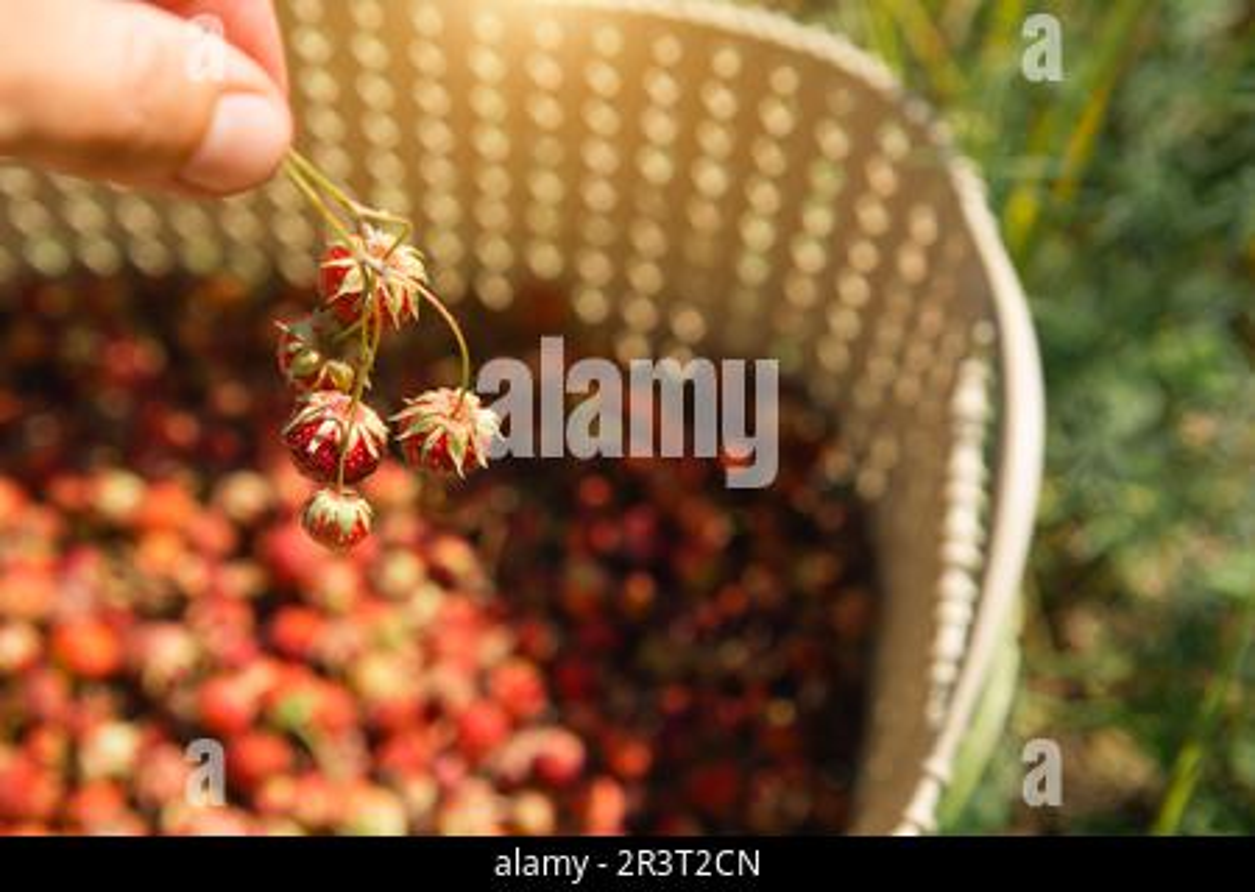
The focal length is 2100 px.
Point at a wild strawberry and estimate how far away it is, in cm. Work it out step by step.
Pixel: (383, 277)
Opposite edges: (319, 274), (425, 285)
Size in the image = √((425 - 319)² + (285 - 274)²) = 107 px
Physical size ≈ 1.4 cm
Distance from the camera = focal length × physical size / size in the image = 2100 × 1.4 / 107 = 27.5 cm
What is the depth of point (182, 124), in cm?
29.3
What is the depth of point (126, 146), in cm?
29.1
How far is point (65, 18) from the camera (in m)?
0.28
